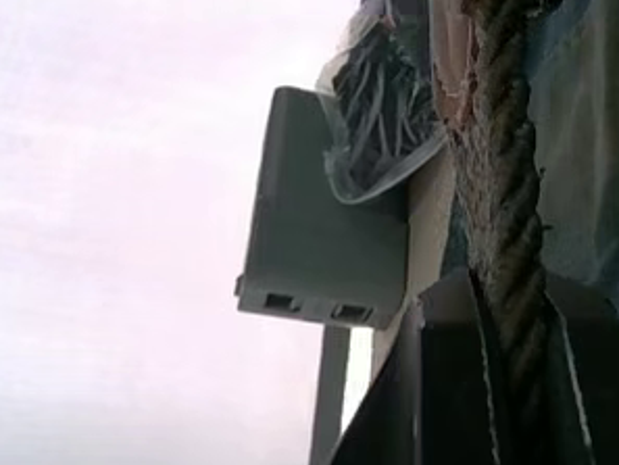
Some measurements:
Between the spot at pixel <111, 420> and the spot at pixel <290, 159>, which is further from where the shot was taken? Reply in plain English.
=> The spot at pixel <111, 420> is further.
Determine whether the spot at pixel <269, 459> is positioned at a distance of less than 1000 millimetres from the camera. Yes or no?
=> yes
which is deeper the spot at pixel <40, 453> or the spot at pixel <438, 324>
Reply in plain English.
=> The spot at pixel <40, 453> is deeper.
